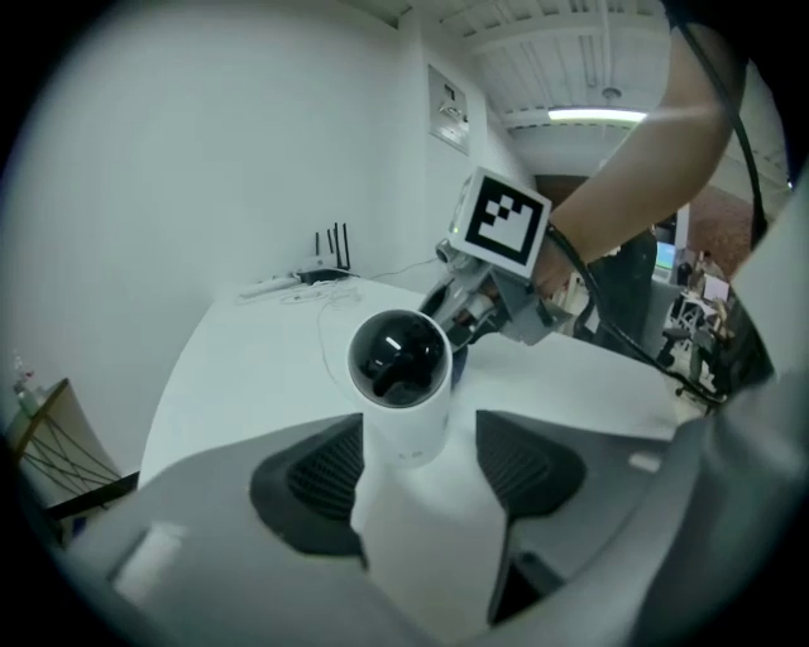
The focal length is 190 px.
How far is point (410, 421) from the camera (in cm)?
10.3
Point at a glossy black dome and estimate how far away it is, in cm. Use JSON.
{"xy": [397, 354], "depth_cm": 10.2}
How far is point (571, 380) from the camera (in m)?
0.20
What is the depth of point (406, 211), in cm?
105.1
